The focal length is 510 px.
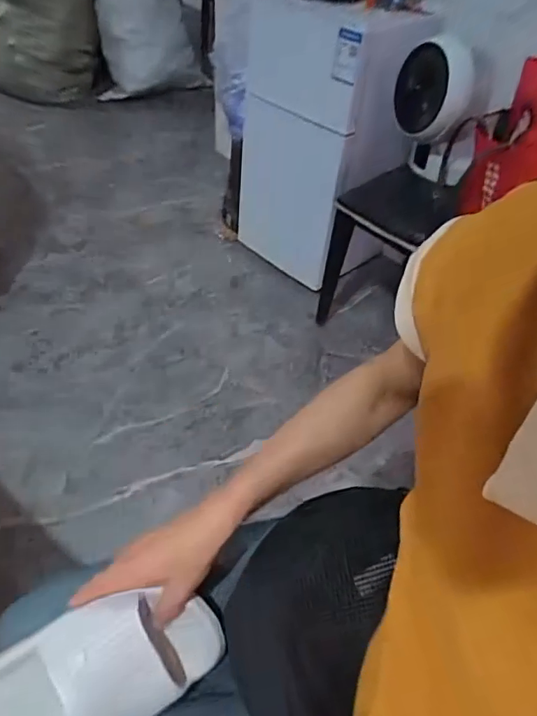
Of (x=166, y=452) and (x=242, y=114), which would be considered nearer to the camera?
(x=166, y=452)

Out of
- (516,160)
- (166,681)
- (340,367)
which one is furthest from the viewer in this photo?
(340,367)

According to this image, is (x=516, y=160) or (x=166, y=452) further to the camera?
(x=166, y=452)

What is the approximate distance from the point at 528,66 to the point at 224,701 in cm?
135.7

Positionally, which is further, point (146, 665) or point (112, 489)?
point (112, 489)

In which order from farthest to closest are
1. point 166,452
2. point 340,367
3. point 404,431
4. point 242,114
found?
1. point 242,114
2. point 340,367
3. point 166,452
4. point 404,431

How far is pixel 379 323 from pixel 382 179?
1.461ft

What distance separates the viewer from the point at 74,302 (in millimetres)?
1736

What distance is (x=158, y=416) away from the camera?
138.8 centimetres

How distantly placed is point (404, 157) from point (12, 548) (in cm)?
142.9

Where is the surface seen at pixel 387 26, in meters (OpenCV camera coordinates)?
(0.320, -0.887, 1.375)

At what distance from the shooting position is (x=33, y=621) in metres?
0.522

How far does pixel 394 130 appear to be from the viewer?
4.720ft

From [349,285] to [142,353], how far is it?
0.854 meters

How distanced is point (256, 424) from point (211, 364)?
0.915ft

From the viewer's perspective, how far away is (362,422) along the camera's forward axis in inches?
19.32

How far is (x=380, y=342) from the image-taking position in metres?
1.628

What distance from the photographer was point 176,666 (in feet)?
1.565

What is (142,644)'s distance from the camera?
47.3 cm

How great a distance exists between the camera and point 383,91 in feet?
4.599

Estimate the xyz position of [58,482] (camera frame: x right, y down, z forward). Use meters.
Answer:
(-0.498, 0.296, 1.215)

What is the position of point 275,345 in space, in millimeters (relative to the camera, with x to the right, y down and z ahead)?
(22, -42, 1664)

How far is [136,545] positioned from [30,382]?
3.659 feet
